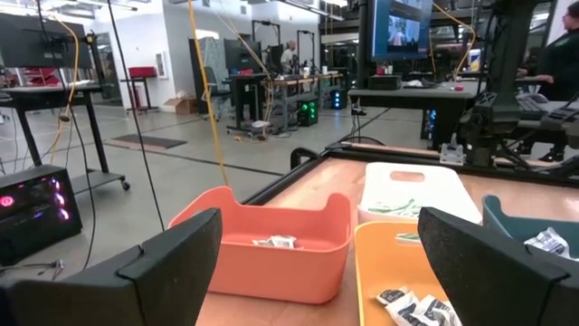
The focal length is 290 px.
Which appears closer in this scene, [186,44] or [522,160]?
[522,160]

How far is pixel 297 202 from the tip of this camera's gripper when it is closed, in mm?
464

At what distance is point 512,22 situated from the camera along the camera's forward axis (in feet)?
1.808

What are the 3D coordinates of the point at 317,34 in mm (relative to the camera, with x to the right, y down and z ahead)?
(409, -2131, 4757)

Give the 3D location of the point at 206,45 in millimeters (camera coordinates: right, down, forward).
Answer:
(-1118, -1573, 3825)

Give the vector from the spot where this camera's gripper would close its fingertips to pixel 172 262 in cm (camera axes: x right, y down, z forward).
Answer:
(-4.0, 0.5, -3.8)

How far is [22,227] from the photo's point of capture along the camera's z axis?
1598mm

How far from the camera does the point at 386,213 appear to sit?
0.406m

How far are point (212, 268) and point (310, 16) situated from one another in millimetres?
5351

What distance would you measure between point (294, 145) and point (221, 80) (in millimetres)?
1485

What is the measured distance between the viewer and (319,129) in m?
3.982

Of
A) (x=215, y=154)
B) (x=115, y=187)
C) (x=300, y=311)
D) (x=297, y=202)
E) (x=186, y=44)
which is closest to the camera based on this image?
(x=300, y=311)

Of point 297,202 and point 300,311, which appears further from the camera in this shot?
point 297,202

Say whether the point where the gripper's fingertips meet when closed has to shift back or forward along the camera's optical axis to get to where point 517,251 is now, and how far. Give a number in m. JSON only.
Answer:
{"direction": "back", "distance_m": 0.040}

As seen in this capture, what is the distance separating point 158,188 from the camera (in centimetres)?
234.8

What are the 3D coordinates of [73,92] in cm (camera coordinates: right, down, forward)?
(-153.1, -51.1, 203.2)

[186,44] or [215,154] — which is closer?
[215,154]

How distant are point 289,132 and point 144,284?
12.577 ft

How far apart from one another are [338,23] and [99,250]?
14.806ft

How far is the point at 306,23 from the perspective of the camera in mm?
4829

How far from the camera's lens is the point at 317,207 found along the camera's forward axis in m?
0.550

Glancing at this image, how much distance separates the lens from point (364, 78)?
111.0cm

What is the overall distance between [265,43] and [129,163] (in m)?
2.709

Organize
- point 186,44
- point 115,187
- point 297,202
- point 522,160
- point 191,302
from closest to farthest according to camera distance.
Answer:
point 191,302 < point 297,202 < point 522,160 < point 115,187 < point 186,44

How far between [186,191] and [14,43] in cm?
136.8

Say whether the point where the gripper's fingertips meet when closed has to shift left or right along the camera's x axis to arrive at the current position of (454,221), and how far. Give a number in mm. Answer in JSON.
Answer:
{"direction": "right", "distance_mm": 40}

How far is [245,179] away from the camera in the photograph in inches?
97.86
